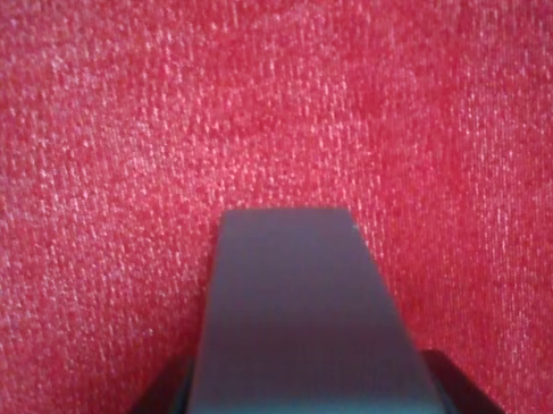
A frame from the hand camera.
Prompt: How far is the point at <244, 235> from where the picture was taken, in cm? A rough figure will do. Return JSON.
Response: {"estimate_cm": 16}

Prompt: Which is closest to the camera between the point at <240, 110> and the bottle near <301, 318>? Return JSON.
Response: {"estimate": "bottle near <301, 318>"}

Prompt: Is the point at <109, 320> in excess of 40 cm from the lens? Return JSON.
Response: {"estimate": false}

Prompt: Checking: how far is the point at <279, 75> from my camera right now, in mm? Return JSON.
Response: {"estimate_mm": 174}

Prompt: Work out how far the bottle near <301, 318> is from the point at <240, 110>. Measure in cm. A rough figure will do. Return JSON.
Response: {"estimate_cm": 7}

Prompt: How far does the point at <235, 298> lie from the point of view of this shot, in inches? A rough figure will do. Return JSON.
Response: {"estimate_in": 5}

